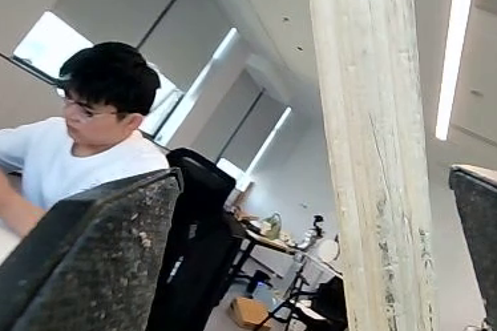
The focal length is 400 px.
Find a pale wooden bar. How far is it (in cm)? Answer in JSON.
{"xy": [379, 206], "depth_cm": 11.1}
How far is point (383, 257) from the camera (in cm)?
11.2
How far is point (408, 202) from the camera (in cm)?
11.0
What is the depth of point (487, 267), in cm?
8.3
